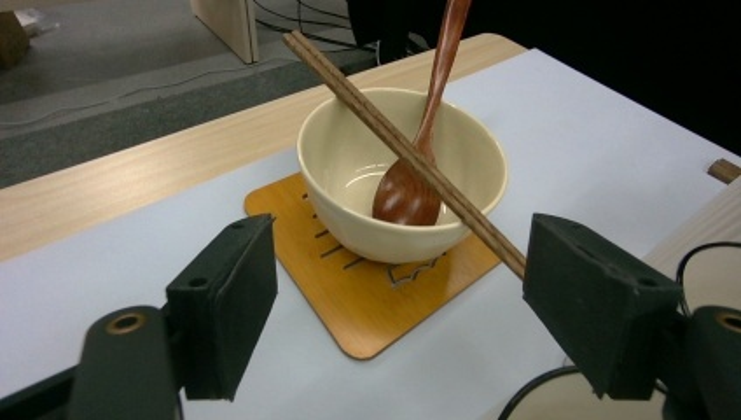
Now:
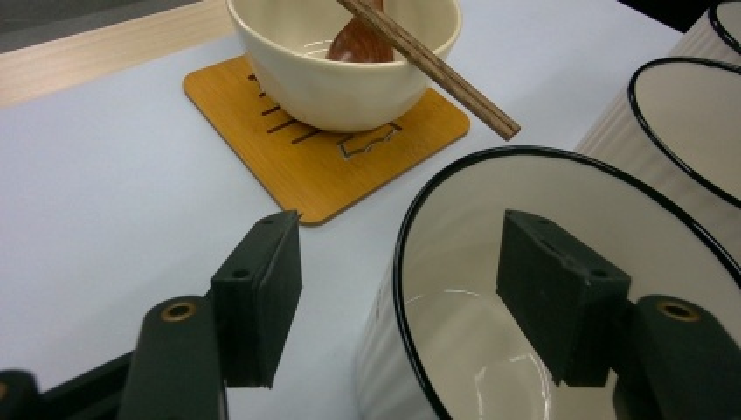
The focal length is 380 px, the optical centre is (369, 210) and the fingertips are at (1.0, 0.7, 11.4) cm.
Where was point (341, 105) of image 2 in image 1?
[394, 251]
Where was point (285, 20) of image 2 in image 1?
[340, 151]
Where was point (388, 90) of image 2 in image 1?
[434, 237]
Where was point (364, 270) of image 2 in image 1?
[415, 408]
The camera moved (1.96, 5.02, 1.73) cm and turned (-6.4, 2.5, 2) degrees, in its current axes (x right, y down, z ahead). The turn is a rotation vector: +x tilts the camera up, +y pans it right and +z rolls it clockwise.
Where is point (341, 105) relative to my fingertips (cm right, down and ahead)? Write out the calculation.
In image 1: (394, 251)
Lens distortion: small
Corrected for the turn = (394, 251) rotated by (6.4, -2.5, -2) degrees = (378, 208)
Disparity in y = 208 − 105 = 103 px
Pixels from centre = 208 − 210 = -2 px
Depth = (focal length × move down − pixels from centre × move ahead) / disparity = (380 × 5.02 − (-2) × 1.73) / 103 = (1907.6 − (-3.46)) / 103 = 1911.06 / 103 = 18.6 cm
Right of the camera = (x − centre x) × depth / focal length = (341 − 369) × 18.6 / 380 = -1.4 cm
Down from the camera = (y − centre y) × depth / focal length = (105 − 210) × 18.6 / 380 = -5.1 cm
Offset = (right, down, depth) − fingertips = (-1.4, -5.1, 18.6) − (1.0, 0.7, 11.4) = (-2.4, -5.8, 7.2) cm
Would closing now pinch that exact spot? no
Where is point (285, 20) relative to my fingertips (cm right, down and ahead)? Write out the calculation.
In image 1: (340, 151)
Lens distortion: small
Corrected for the turn = (340, 151) rotated by (6.4, -2.5, -2) degrees = (319, 108)
Disparity in y = 108 − 20 = 88 px
Pixels from centre = 108 − 210 = -102 px
Depth = (focal length × move down − pixels from centre × move ahead) / disparity = (380 × 5.02 − (-102) × 1.73) / 88 = (1907.6 − (-176.46)) / 88 = 2084.06 / 88 = 23.7 cm
Right of the camera = (x − centre x) × depth / focal length = (285 − 369) × 23.7 / 380 = -5.2 cm
Down from the camera = (y − centre y) × depth / focal length = (20 − 210) × 23.7 / 380 = -11.8 cm
Offset = (right, down, depth) − fingertips = (-5.2, -11.8, 23.7) − (1.0, 0.7, 11.4) = (-6.2, -12.5, 12.3) cm
Would closing now pinch that exact spot? no
